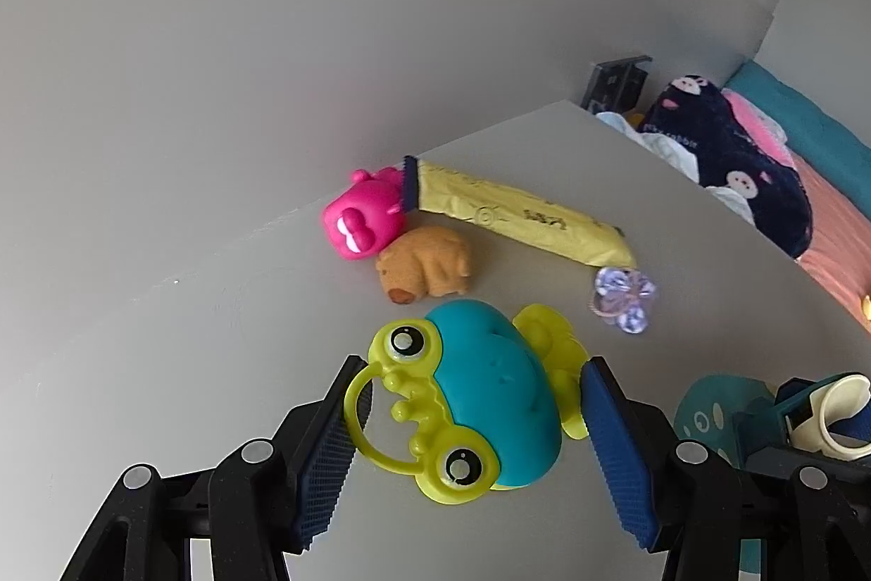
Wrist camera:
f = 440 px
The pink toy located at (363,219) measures 4.0 cm across.
